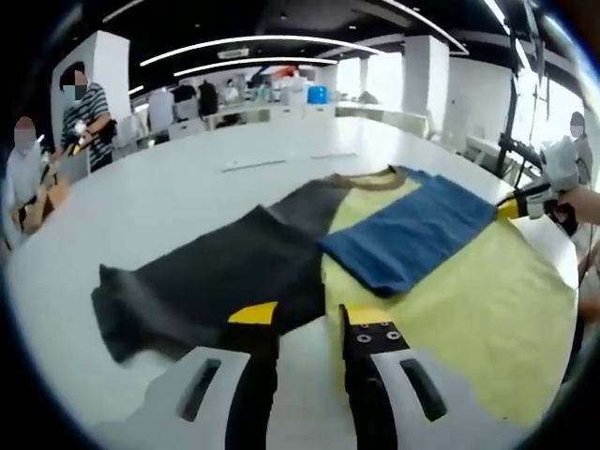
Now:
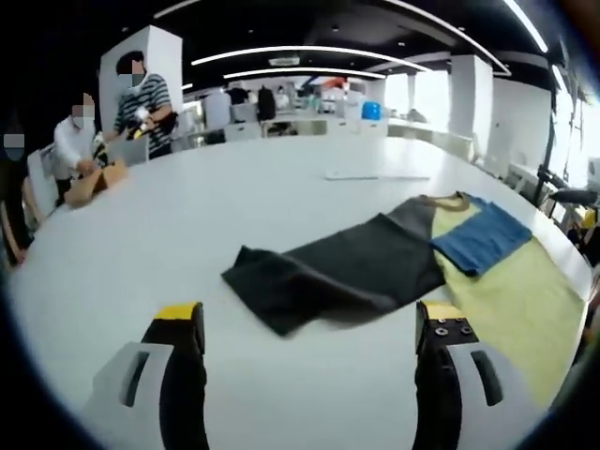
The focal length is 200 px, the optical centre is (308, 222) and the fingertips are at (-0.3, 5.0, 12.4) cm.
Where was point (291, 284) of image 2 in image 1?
[115, 309]
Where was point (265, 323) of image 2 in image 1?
[108, 349]
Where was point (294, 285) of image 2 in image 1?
[116, 311]
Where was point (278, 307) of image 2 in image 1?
[112, 334]
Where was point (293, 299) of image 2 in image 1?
[117, 326]
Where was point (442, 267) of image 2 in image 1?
[325, 287]
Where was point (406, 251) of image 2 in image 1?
[275, 260]
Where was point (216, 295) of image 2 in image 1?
[87, 318]
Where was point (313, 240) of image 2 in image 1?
[170, 250]
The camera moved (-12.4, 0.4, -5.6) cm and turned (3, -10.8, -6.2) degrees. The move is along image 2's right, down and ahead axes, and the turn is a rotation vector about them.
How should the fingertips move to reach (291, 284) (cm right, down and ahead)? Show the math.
Match in image 1: (115, 309)
Lens distortion: too large to triangulate
Depth ≈ 17.2 cm
Right of the camera ≈ -1.6 cm
Down from the camera ≈ 5.5 cm
Offset = (right, down, depth) - fingertips = (-1.6, 5.5, 17.2) - (-0.3, 5.0, 12.4) = (-1.3, 0.5, 4.8) cm
Between the fingers? no
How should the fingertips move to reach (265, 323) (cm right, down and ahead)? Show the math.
Match in image 1: (108, 349)
Lens distortion: too large to triangulate
Depth ≈ 15.9 cm
Right of the camera ≈ -3.8 cm
Down from the camera ≈ 9.0 cm
Offset = (right, down, depth) - fingertips = (-3.8, 9.0, 15.9) - (-0.3, 5.0, 12.4) = (-3.5, 4.0, 3.5) cm
Between the fingers? no
